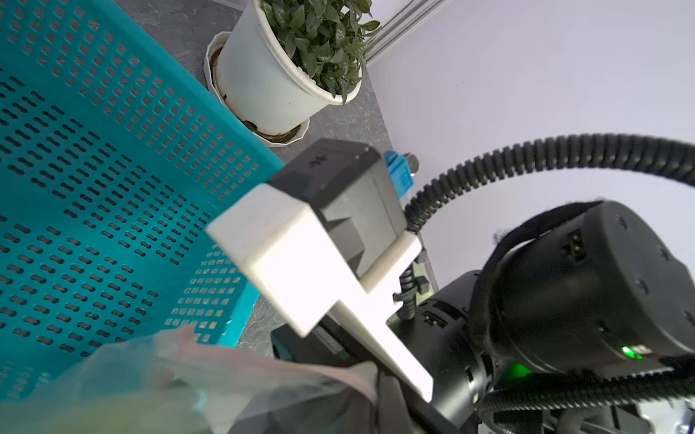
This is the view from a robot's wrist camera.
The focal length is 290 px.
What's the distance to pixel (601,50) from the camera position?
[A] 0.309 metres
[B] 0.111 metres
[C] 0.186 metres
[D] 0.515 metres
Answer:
D
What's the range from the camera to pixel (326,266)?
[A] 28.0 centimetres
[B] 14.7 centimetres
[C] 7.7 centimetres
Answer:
C
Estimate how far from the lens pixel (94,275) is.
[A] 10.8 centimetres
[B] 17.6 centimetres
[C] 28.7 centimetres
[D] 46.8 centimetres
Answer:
C
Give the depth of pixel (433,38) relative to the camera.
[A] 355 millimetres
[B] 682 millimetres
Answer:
B
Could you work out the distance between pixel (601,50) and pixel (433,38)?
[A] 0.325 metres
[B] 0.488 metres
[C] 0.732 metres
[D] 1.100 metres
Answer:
A
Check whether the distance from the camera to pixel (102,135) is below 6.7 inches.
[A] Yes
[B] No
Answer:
B
